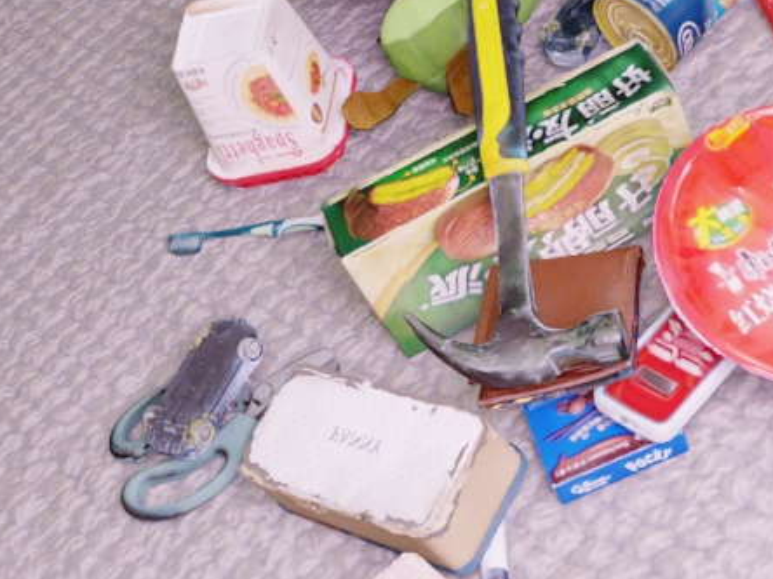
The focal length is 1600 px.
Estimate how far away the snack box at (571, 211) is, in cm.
104.7
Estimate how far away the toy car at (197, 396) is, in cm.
106.2
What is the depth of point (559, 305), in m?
0.959
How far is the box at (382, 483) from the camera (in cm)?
96.5
